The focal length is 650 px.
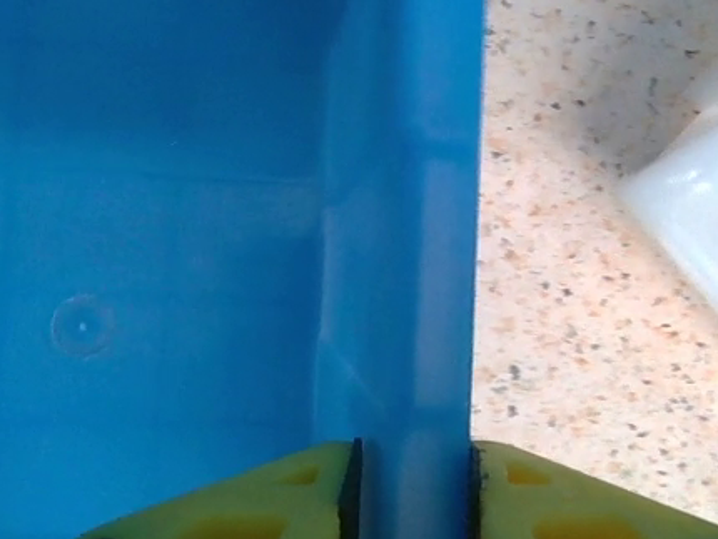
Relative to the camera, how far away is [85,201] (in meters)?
0.169

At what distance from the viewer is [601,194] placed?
200 millimetres

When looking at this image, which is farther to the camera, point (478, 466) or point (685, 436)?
point (685, 436)

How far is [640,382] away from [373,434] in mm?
141

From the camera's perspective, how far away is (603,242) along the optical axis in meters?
0.201

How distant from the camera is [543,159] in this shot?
0.198 m

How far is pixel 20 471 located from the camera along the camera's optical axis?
16.8 cm

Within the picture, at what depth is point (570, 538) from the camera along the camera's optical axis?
0.069 meters

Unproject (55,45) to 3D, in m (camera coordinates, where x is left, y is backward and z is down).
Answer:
(0.077, -0.166, -0.057)

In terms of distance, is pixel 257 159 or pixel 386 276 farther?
pixel 257 159

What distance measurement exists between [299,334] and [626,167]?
11.6 cm

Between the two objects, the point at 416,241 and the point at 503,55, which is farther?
the point at 503,55

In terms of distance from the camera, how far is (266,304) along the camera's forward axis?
0.173 metres

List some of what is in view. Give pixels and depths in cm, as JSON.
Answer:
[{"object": "blue bin", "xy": [117, 171], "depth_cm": 16.9}]

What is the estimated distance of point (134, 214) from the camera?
170 millimetres

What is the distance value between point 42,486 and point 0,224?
0.217 ft

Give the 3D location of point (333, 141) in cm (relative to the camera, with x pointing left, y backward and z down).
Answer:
(0.6, -16.6, -3.3)

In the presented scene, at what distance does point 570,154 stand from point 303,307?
97 mm
